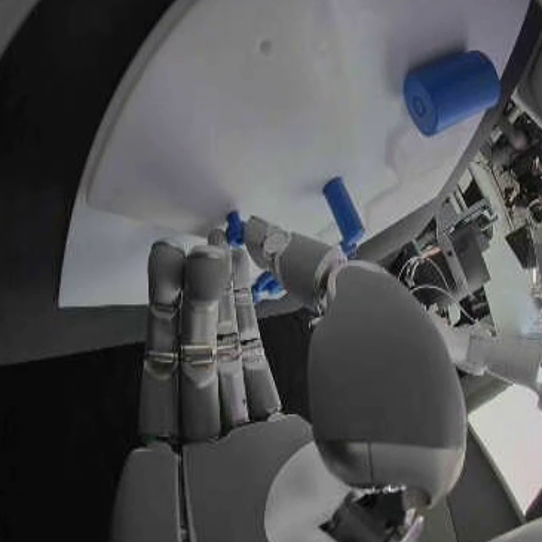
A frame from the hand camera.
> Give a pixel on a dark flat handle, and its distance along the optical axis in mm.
There isn't a dark flat handle in this view.
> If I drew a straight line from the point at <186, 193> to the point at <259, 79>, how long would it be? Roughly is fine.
53 mm
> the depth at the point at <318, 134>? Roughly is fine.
100 mm
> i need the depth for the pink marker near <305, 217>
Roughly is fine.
This image doesn't seem to have a pink marker in it.
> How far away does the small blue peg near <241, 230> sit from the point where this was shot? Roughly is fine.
114 mm
